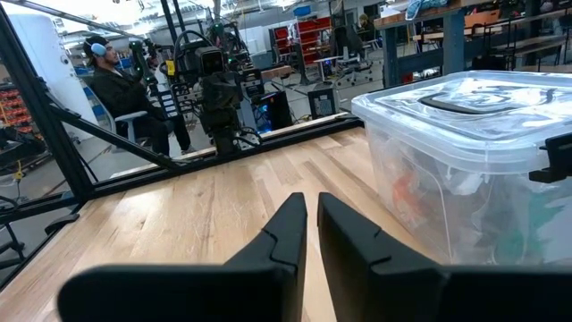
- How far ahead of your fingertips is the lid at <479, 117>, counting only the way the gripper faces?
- Ignoring sideways offset, the lid at <479, 117> is ahead of the fingertips along the approach axis by 6.4 in.
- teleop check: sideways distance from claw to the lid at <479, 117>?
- With respect to the gripper tips, the lateral displacement of the lid at <479, 117> is 6.5 in right.
